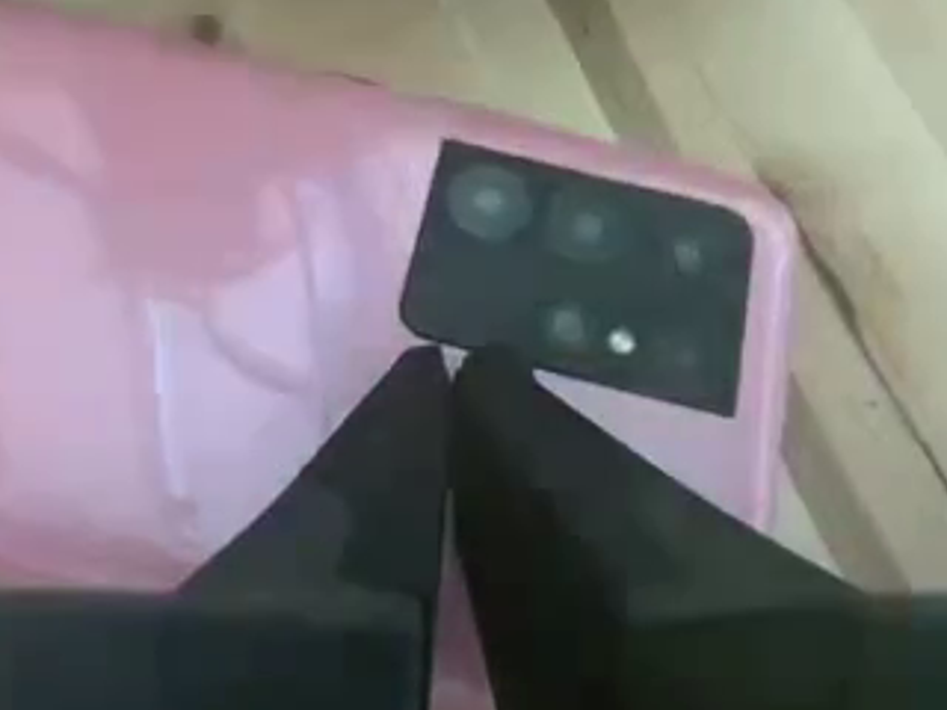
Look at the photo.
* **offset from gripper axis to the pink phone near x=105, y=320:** 1.5 in left, 0.3 in up
